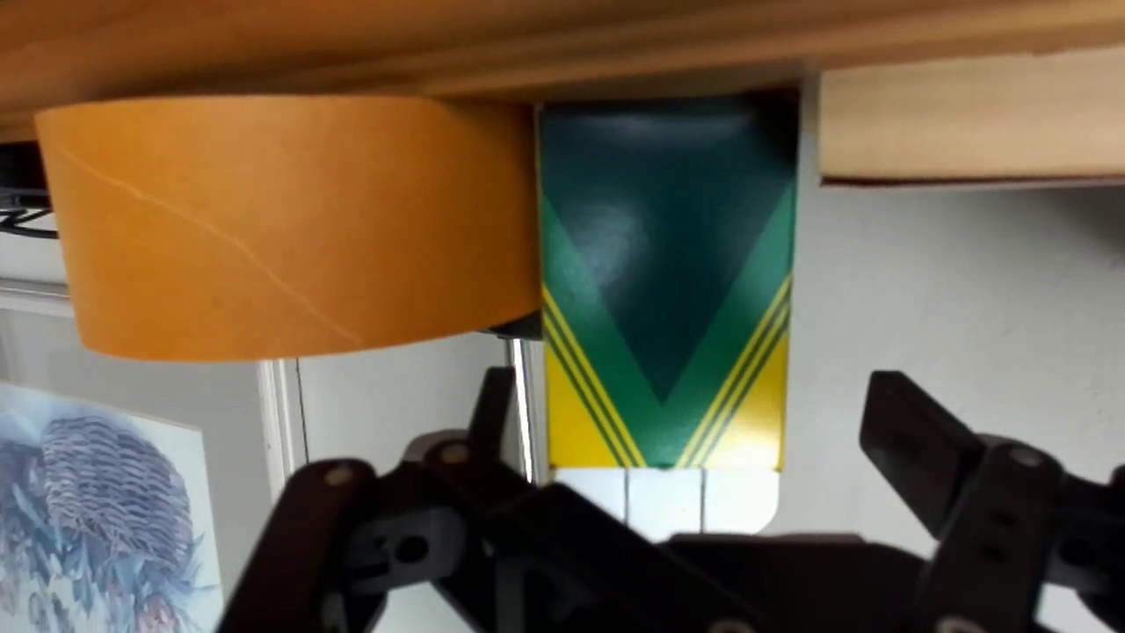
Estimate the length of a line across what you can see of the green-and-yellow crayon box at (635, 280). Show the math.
Real size ~ 5.5 cm
Edge pixels: (541, 280), (790, 280)
Size in pixels = 790 - 541 = 249 px
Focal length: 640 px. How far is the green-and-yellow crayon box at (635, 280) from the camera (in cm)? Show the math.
Distance from the camera = focal length * real size / size in pixels = 640 * 5.5 / 249 = 14.1 cm
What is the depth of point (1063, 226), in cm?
28.8
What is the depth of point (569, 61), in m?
0.107
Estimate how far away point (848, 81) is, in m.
0.106
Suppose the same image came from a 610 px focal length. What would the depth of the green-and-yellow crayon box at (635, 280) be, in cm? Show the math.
Distance from the camera = focal length * real size / size in pixels = 610 * 5.5 / 249 = 13.5 cm
